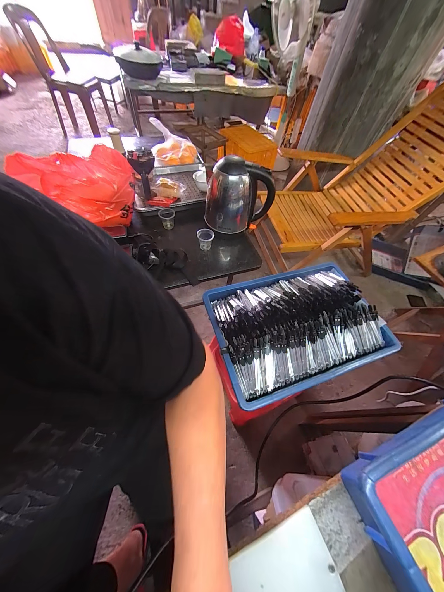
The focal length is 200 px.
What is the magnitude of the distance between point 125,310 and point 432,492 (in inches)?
17.50

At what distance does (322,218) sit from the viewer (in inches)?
46.35

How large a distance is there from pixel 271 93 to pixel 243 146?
454mm

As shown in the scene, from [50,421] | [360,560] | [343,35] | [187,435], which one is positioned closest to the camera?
[50,421]

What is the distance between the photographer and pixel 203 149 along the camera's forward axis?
4.798 ft

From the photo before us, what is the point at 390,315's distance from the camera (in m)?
1.140

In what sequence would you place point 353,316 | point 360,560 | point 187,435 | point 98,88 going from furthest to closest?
1. point 98,88
2. point 353,316
3. point 360,560
4. point 187,435

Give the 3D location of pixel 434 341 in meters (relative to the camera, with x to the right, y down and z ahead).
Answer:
(0.819, 0.177, 0.763)

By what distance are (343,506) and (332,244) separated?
0.938m

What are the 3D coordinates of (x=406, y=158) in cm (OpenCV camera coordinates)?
(87.8, -65.7, 94.4)

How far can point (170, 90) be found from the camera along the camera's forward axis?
1.315 meters

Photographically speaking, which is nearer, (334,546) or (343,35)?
(334,546)

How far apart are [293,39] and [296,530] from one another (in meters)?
2.133

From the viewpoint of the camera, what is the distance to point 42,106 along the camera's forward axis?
1.733 metres

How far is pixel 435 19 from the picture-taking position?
716 mm

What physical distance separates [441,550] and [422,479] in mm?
64

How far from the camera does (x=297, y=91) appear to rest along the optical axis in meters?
1.524

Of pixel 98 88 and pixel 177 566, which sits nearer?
pixel 177 566

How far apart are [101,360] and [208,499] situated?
159mm

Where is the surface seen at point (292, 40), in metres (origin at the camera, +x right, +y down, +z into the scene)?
(0.443, -1.612, 1.250)

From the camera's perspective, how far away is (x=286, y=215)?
3.659 ft

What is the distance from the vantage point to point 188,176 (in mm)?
806

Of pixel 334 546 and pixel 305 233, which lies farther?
pixel 305 233
